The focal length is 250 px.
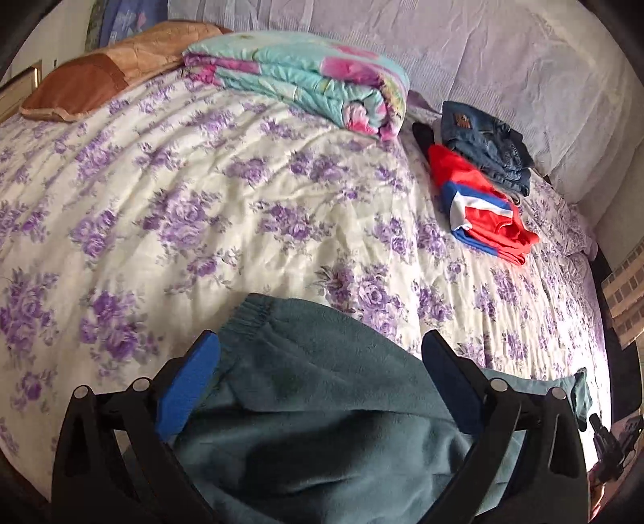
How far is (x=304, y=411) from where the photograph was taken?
0.110 m

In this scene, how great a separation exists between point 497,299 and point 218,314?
322mm

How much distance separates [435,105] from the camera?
23.55 inches

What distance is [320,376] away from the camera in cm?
11.7

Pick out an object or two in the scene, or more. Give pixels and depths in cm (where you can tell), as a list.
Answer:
- lilac-covered headboard [503, 53]
- brown pillow [80, 85]
- folded floral quilt [305, 77]: 31.9 cm
- waistband [249, 319]: 13.3 cm

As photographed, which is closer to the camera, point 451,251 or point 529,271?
point 451,251

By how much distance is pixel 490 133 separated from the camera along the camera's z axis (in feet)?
1.223

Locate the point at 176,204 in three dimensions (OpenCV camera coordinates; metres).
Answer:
(-0.116, -0.048, 0.171)

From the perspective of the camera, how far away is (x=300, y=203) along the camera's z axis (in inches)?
8.62

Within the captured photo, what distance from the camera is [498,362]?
0.664 feet

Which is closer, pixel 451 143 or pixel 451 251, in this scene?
pixel 451 251

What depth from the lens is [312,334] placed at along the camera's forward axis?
0.137m

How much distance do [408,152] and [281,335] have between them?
1.366 feet

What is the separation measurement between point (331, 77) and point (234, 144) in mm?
213

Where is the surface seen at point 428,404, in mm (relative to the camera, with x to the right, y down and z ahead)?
(67, 87, 126)

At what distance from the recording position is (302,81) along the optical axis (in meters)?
0.324

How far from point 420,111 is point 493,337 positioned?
2.168 feet

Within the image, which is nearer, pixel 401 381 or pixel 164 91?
pixel 401 381
